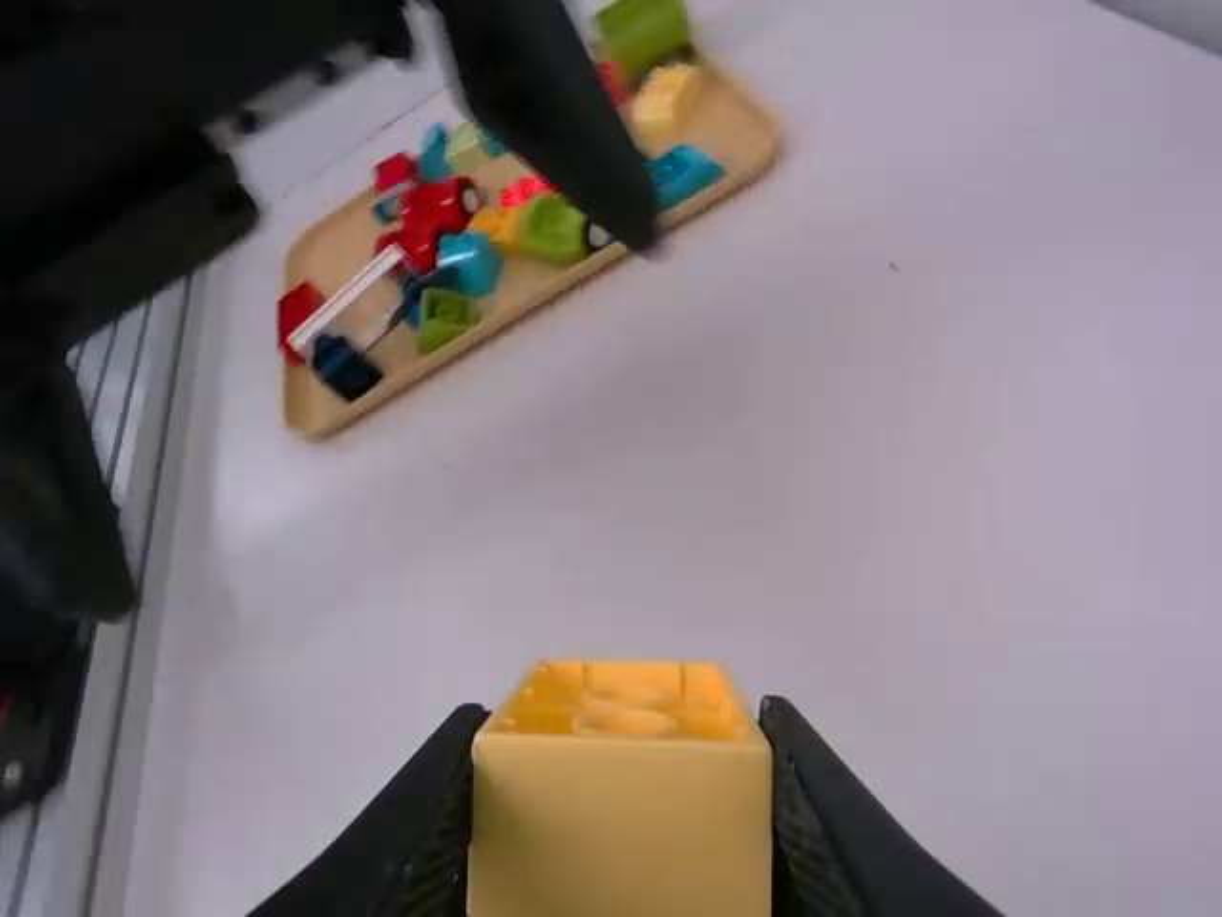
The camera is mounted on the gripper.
**Compared with the yellow block at pixel (663, 104), which side edge of the frame is the car at pixel (434, 209) farther from, right or left?
A. left B. right**
B. right

**Of the two ends of the x-interval covering the car at pixel (434, 209) and the yellow block at pixel (663, 104), which, right or left, is set by the car at pixel (434, 209)?
A. left B. right**
A. left

